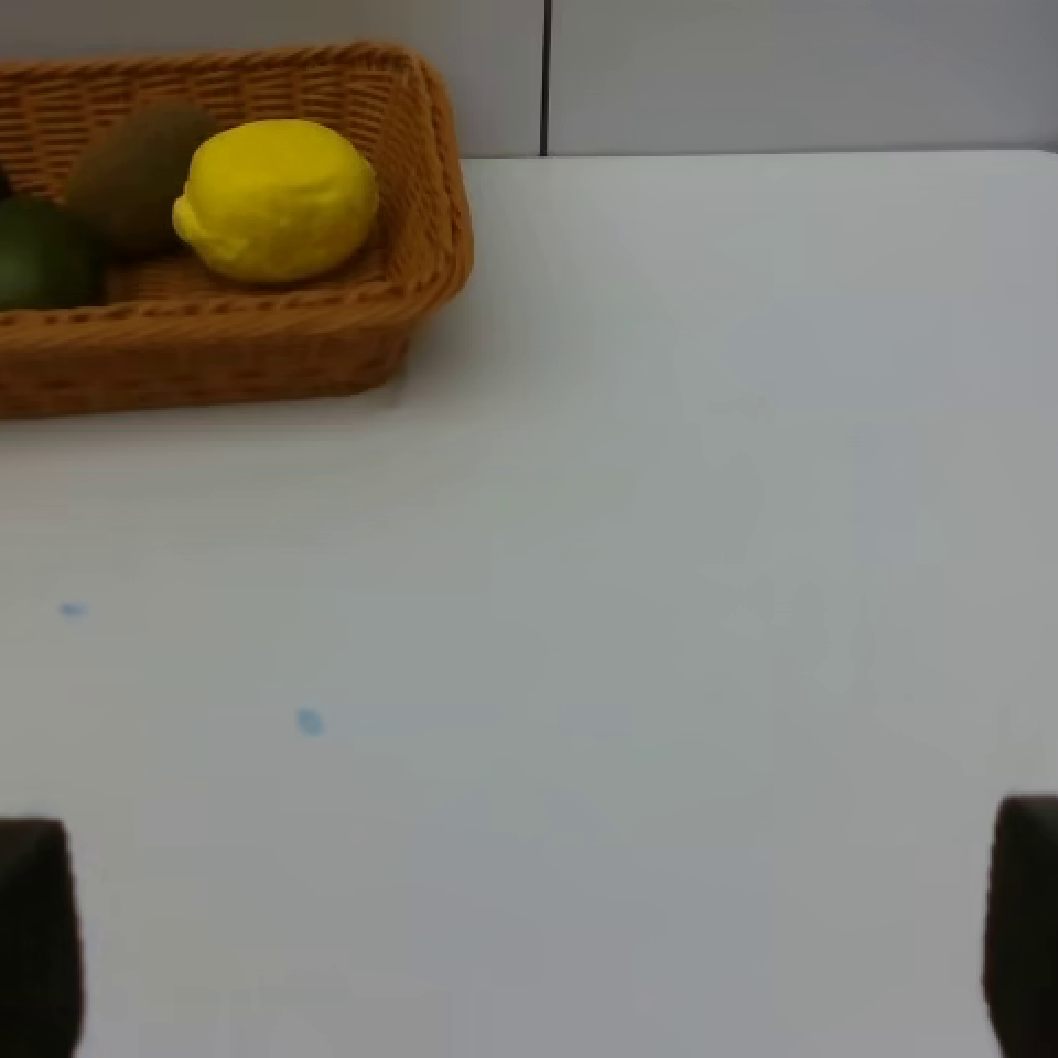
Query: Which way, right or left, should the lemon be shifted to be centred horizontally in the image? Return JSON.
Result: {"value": "right"}
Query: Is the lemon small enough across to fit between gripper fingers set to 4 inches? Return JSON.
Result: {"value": true}
